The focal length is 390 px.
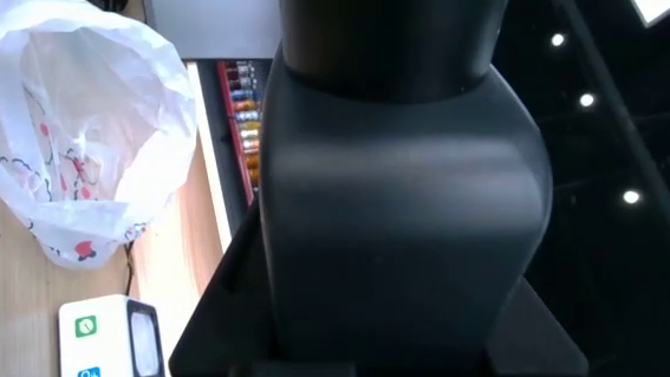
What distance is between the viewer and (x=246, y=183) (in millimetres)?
2313

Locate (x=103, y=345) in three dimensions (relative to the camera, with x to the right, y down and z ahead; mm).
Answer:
(-212, 144, 345)

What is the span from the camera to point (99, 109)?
0.509 metres

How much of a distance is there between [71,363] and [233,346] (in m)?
0.367

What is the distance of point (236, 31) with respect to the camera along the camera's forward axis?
0.800 metres

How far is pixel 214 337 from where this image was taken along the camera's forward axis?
72 mm

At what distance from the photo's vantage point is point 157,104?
51.0 centimetres

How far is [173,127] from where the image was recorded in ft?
1.744

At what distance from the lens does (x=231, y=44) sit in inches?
31.25

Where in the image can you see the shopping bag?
(69, 134)

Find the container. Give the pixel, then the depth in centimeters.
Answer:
[98,134], 50.1 centimeters

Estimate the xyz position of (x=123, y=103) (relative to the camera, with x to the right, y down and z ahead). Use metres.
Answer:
(-0.283, -0.114, 0.508)

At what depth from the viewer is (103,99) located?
50.6 cm

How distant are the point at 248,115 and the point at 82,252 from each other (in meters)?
2.217
